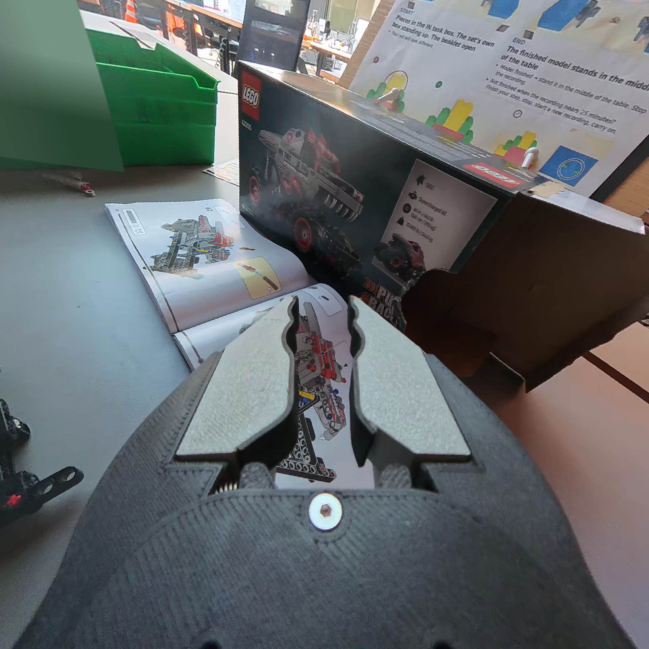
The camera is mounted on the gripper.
Input: Between the spot at (389, 412) and the spot at (165, 76), what's the distance (cm)?
Output: 43.9cm
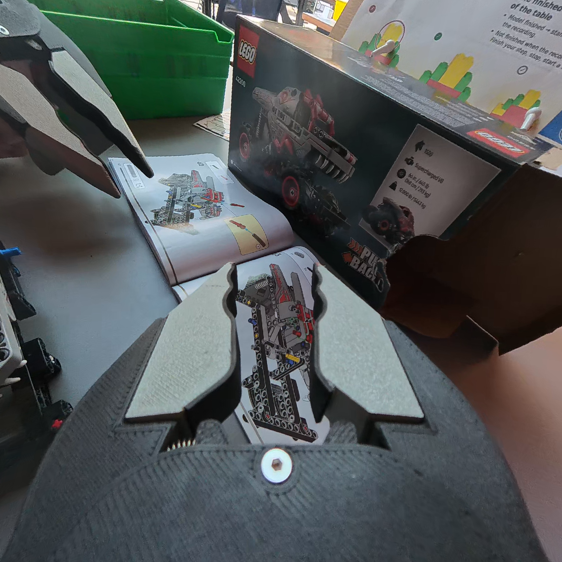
Input: Between the spot at (271, 132) and the spot at (273, 184), what's the distance (cm)?
Output: 4.8cm
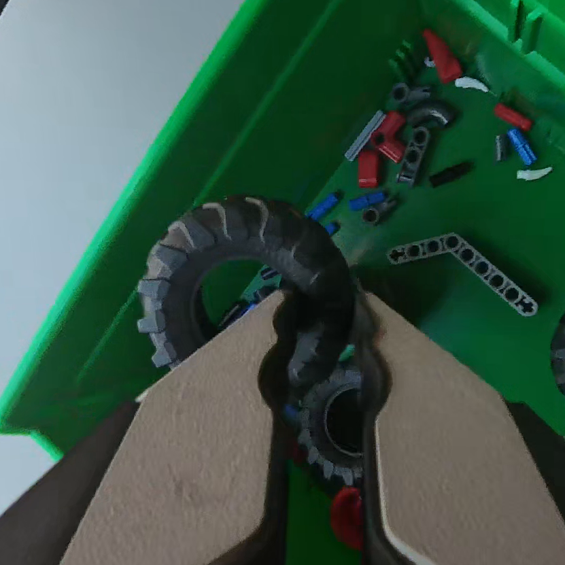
Input: Between the spot at (419, 344) and the spot at (128, 355), what's the distance (cm)?
Output: 14.3cm
